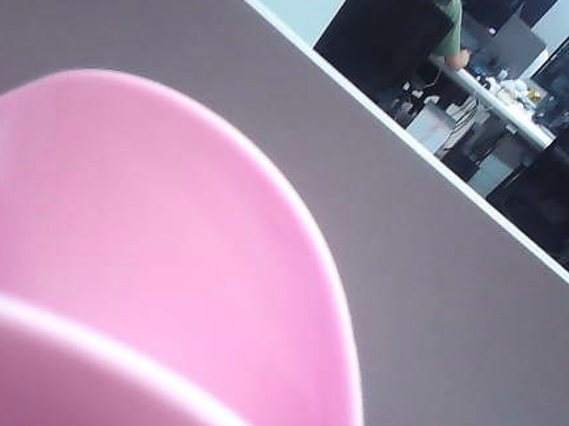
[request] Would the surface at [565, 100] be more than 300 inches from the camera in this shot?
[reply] no
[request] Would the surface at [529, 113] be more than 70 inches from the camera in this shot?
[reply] yes
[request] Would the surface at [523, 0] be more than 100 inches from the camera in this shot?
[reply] yes
